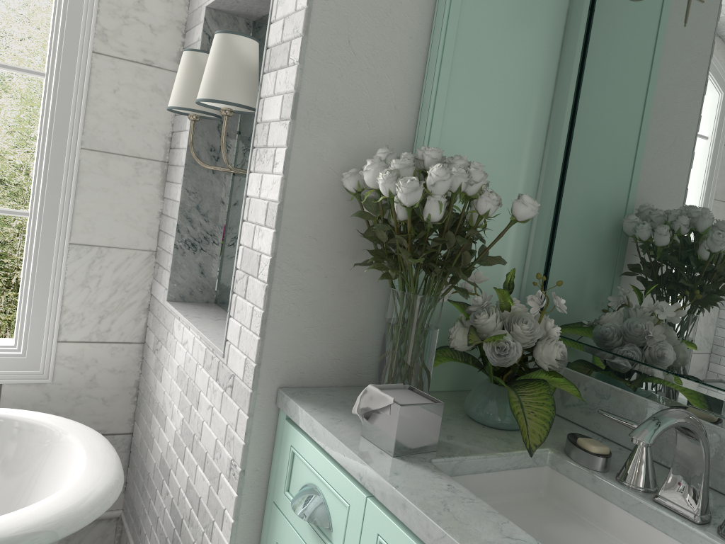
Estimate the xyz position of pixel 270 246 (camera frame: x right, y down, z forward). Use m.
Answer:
(-0.23, 0.00, 1.53)

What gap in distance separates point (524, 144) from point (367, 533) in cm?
114

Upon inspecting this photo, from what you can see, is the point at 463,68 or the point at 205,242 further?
the point at 205,242

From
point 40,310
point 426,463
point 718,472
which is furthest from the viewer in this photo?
point 40,310

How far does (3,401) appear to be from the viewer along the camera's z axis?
93.2 inches

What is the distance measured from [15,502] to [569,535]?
5.61ft

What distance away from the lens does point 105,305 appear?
250cm

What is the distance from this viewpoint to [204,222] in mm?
2371

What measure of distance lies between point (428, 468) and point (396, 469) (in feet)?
0.23

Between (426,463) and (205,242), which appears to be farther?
(205,242)

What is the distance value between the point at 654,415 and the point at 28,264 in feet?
7.09

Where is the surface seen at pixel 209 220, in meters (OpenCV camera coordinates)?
(-0.58, -0.09, 2.38)

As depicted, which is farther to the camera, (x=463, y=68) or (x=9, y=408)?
(x=9, y=408)

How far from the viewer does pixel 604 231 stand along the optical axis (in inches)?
65.0

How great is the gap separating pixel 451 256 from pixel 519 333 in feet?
0.79

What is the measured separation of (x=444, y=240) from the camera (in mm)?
1361

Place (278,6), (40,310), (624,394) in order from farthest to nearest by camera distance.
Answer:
(40,310), (278,6), (624,394)

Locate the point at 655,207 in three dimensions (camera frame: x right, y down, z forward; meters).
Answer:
(0.72, -0.09, 1.53)

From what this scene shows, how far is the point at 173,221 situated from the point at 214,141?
0.34 m

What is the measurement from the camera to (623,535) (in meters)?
1.26

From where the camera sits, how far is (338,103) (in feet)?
5.13

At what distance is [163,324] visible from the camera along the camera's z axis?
7.73ft

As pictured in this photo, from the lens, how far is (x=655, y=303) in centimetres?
151
